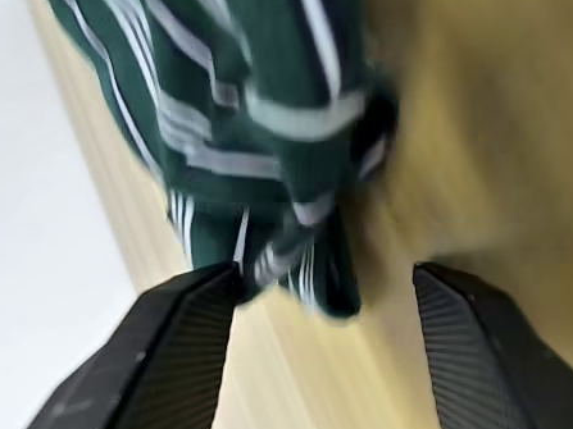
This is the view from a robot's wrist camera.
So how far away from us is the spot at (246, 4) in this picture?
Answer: 7.2cm
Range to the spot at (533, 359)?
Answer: 5.6cm
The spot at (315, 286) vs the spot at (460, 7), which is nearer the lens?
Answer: The spot at (460, 7)
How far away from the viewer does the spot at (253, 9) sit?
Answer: 7.2cm
